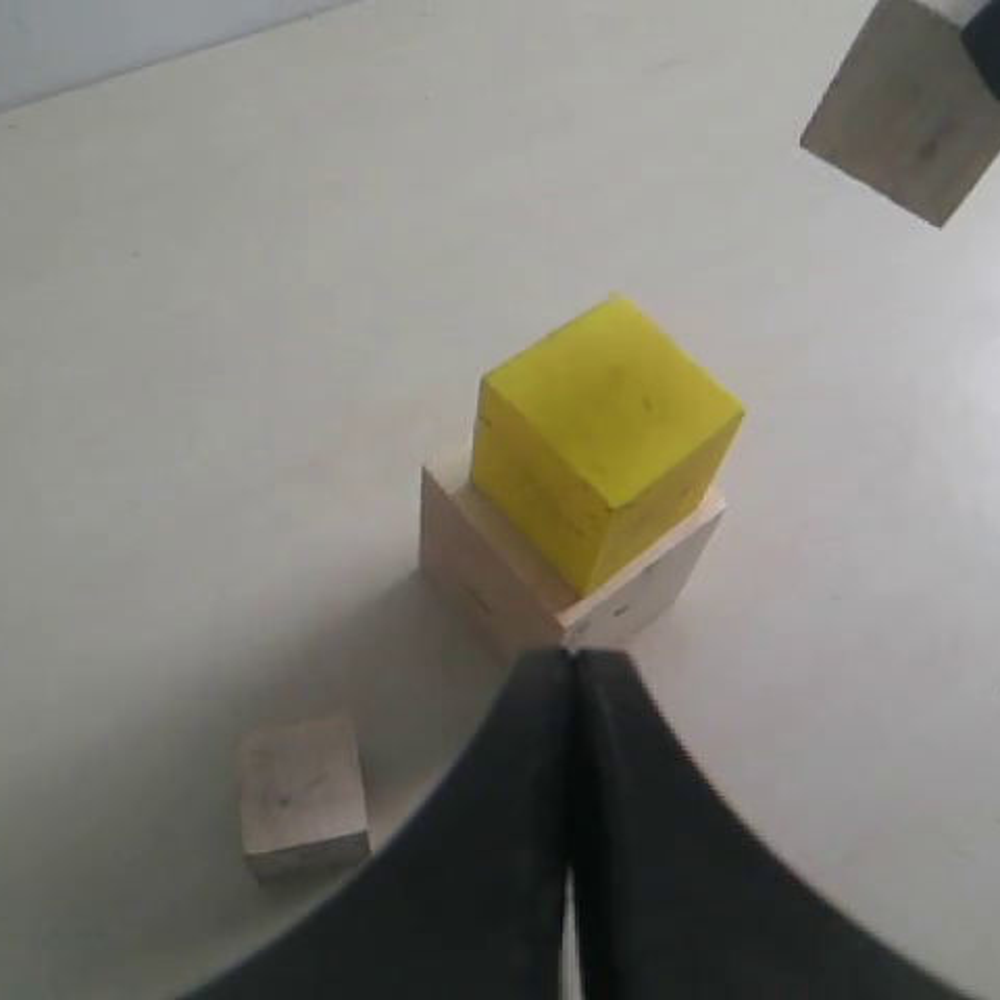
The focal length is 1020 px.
To widen the gap between the wood block located at x=305, y=801 and the yellow cube located at x=605, y=432 by nudging only the yellow cube located at x=605, y=432, which side of the yellow cube located at x=605, y=432 do you touch, left or right, in the camera's view?
Answer:
left
In top-left-origin pixel coordinates, would checking whether the y of the wood block located at x=305, y=801 is below the y of the yellow cube located at x=605, y=432 numerically return true?
Answer:
no
Suppose the image is mirrored top-to-bottom; is the wood block located at x=305, y=801 then positioned lower in it than the yellow cube located at x=605, y=432?
Answer:
no
Pulling the wood block located at x=305, y=801 to centre it in the picture: is the leading edge its left or right side?
Answer:
right
